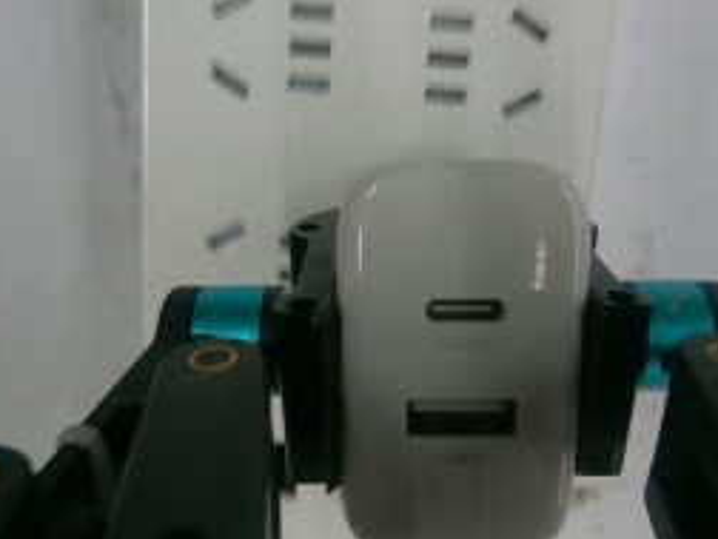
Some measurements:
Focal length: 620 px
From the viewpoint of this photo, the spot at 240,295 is 0.075 m away.
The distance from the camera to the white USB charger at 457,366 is 0.063 m.
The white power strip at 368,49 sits 0.114 m from the camera.
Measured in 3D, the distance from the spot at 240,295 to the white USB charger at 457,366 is 0.028 m.
